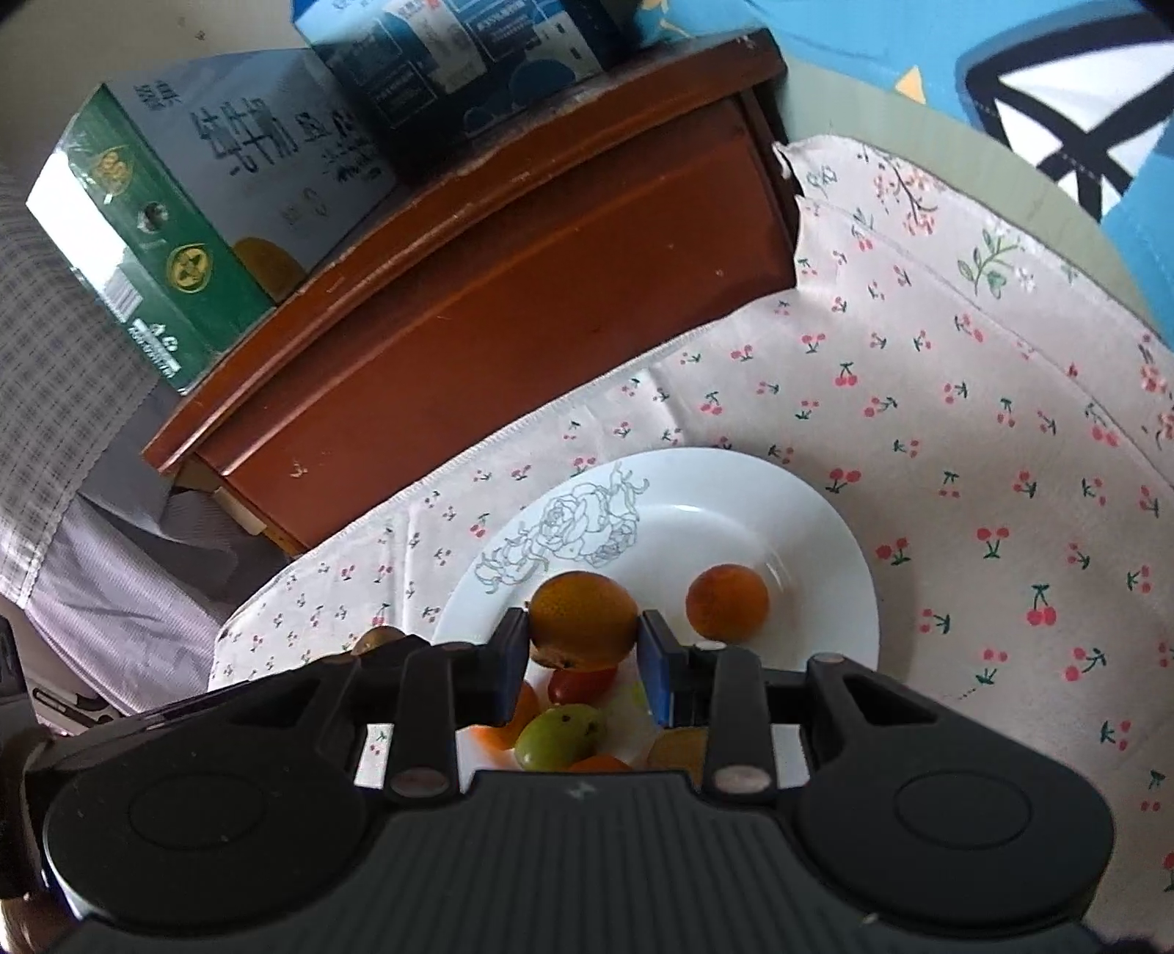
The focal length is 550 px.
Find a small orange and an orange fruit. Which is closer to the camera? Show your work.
Small orange: at (726, 601), depth ≈ 18.6 cm
Orange fruit: at (582, 621), depth ≈ 13.6 cm
Comparison: 13.6 < 18.6
Closer: orange fruit
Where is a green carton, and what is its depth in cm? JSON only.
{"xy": [147, 243], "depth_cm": 21.6}
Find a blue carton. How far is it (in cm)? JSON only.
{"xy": [469, 52], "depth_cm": 35.2}
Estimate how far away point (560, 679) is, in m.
0.206
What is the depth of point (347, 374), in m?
0.315
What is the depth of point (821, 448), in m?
0.240
